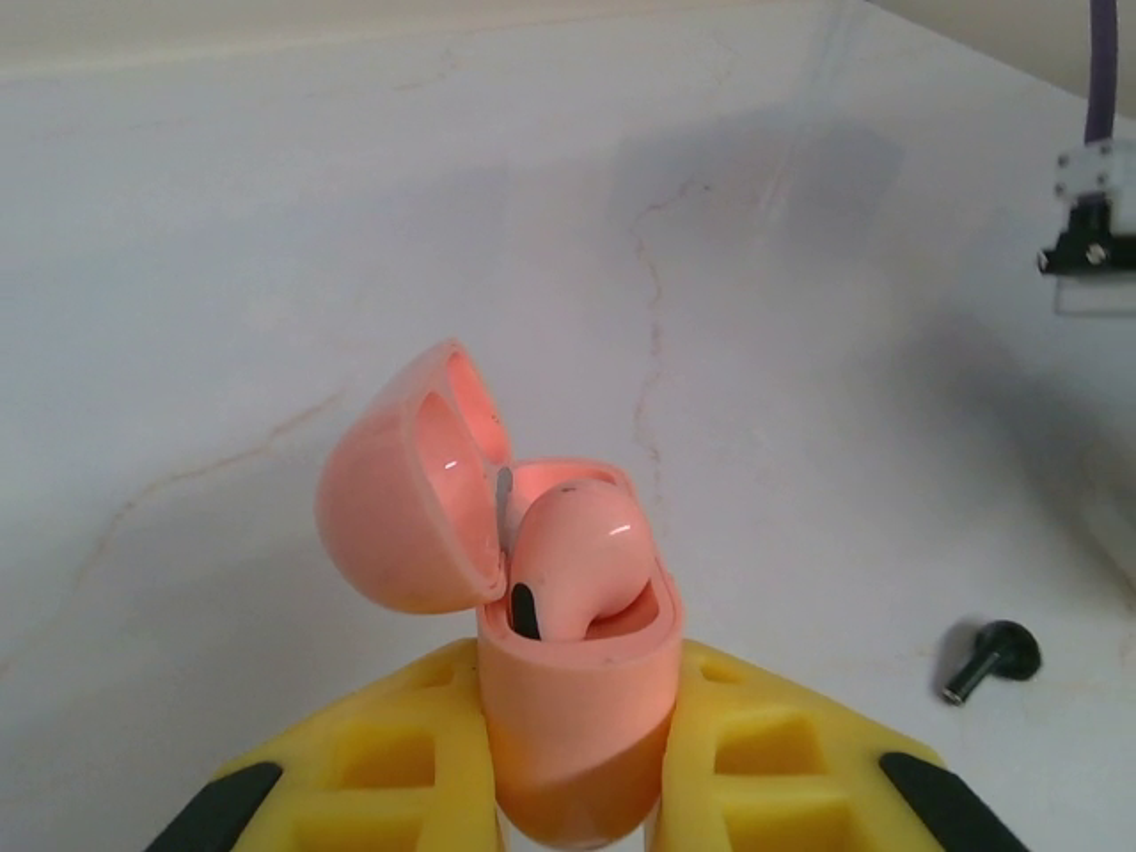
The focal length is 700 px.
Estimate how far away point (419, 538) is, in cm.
6.5
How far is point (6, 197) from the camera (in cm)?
28.0
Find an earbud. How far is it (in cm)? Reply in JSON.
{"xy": [586, 542], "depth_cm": 6.9}
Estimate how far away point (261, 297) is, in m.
0.260
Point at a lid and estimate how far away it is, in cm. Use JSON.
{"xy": [409, 483], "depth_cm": 6.4}
